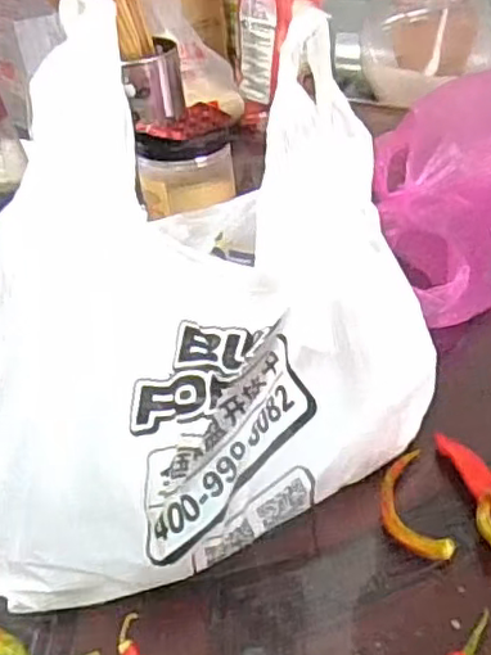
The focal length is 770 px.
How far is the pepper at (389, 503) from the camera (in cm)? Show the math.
Endpoints: (397, 458), (438, 563)
True span ~ 6.5 cm
Span in pixels = sqrt((438 - 397)**2 + (563 - 458)**2) = 113 px
Distance from the camera = focal length * true span / span in pixels = 770 * 6.5 / 113 = 44.3 cm
